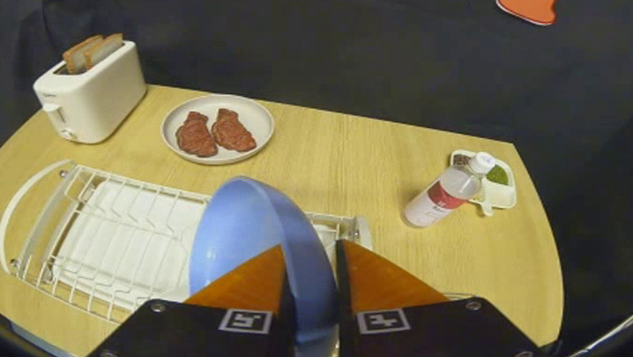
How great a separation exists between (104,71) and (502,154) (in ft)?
2.66

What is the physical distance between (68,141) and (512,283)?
33.41 inches

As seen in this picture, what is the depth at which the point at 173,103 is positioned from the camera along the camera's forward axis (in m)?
0.54

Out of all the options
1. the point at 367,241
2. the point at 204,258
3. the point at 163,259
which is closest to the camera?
the point at 204,258

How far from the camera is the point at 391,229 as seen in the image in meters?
0.43

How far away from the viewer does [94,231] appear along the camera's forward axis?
33.6cm

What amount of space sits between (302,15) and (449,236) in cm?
56.5

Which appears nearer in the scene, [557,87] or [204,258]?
[204,258]

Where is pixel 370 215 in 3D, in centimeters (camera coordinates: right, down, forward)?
(7.8, 7.4, 44.0)

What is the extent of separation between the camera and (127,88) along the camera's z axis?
457mm

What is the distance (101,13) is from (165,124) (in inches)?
18.73

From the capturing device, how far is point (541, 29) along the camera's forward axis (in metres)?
0.37

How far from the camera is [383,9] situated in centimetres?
41.8

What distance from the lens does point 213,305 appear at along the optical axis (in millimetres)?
84

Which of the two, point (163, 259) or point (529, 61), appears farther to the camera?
point (529, 61)

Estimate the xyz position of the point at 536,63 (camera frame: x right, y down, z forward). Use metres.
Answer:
(0.465, -0.300, 0.449)

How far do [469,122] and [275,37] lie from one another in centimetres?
51.4

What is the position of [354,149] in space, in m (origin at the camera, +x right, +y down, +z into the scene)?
(0.066, -0.067, 0.529)

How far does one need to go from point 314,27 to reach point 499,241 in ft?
1.99

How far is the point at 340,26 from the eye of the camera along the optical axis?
1.533 ft

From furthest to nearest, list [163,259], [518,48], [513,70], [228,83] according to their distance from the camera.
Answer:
1. [228,83]
2. [513,70]
3. [518,48]
4. [163,259]

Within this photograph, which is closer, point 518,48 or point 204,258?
point 204,258

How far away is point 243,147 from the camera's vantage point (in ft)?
1.54
